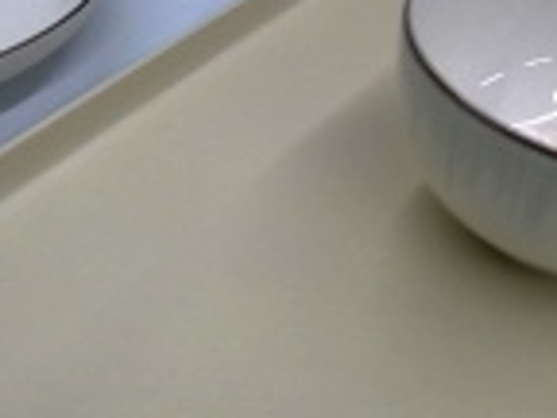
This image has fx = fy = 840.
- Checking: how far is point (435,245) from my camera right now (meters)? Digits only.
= 0.252
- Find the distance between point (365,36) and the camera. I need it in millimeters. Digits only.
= 330
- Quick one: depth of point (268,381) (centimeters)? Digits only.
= 21.4
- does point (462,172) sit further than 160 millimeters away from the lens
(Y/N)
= Y
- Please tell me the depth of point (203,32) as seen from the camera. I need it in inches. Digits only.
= 12.1
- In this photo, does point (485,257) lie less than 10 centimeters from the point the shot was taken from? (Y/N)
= N
